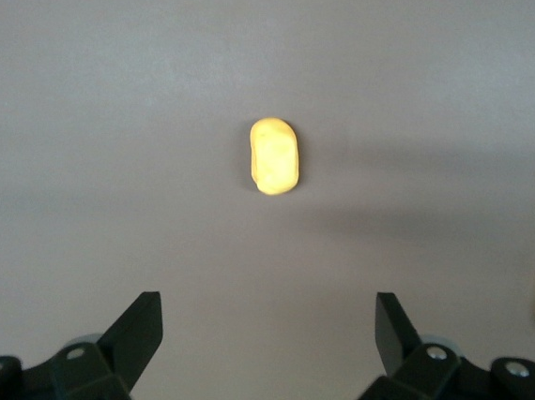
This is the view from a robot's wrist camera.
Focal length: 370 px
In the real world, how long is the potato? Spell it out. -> Nine centimetres.
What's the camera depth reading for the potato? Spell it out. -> Thirty-nine centimetres.
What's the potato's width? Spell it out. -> Five centimetres.
